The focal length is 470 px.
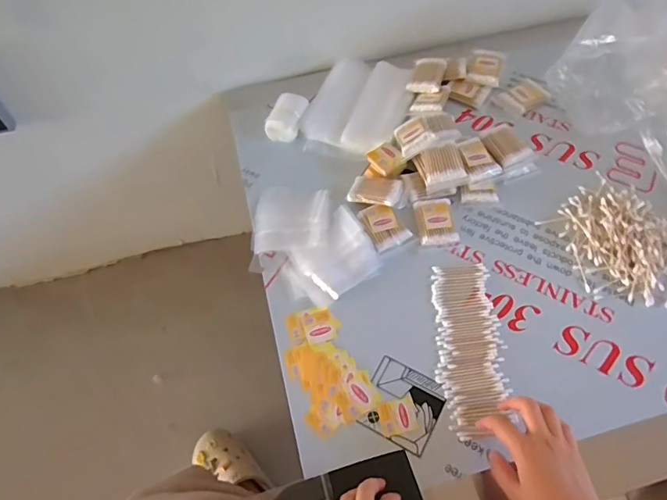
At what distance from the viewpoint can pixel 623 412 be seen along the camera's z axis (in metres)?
0.553

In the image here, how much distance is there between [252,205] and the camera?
2.392ft

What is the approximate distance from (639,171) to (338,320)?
0.530 metres

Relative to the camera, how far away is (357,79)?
0.837 m

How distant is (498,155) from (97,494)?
42.51 inches

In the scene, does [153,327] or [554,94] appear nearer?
[554,94]

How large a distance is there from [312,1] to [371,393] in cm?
70.6

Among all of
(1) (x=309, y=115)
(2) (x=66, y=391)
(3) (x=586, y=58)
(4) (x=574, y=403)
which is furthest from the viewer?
(2) (x=66, y=391)

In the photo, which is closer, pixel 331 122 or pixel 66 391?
pixel 331 122

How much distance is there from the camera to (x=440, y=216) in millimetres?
681

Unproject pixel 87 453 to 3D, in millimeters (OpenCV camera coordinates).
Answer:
(-553, 459, 1077)

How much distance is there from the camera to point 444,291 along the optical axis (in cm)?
63.7

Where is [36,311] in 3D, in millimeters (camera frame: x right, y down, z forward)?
(-693, 143, 1121)

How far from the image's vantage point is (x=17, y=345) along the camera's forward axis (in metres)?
1.115

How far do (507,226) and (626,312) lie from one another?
191 mm

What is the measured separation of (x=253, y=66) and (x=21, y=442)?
37.13 inches

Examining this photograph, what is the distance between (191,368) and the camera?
1058 millimetres

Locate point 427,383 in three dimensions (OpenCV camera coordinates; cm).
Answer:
(11.7, 16.7, 57.9)

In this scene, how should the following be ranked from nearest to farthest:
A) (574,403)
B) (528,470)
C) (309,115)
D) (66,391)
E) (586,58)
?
(528,470) → (574,403) → (586,58) → (309,115) → (66,391)

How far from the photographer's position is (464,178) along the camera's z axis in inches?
26.53

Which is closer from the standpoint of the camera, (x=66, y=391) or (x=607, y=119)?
(x=607, y=119)

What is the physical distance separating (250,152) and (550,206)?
0.480 m

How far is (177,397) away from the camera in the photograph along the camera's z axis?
3.388ft
